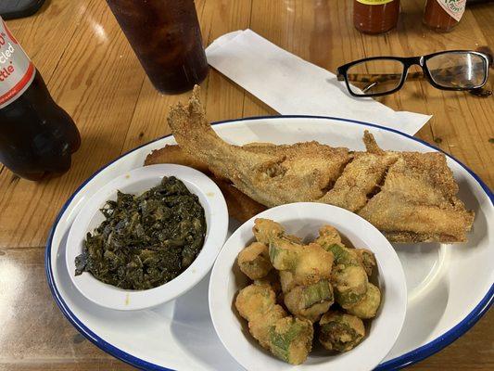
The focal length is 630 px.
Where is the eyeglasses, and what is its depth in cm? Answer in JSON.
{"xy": [432, 69], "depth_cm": 54.9}
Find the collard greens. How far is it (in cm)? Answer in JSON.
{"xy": [145, 237], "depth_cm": 42.4}
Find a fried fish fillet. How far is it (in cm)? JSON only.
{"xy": [335, 179], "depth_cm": 42.9}
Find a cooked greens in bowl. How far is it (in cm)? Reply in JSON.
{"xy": [145, 236], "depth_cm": 42.4}
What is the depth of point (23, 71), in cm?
46.9
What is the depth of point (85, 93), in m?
0.619
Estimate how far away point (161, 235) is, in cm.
42.7
